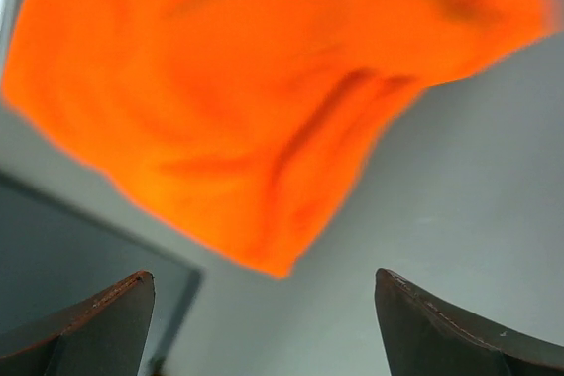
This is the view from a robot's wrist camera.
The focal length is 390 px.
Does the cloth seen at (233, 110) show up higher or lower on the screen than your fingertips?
Higher
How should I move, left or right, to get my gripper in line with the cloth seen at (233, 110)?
Left
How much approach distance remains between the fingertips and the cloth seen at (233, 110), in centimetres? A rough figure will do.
Roughly 9 centimetres
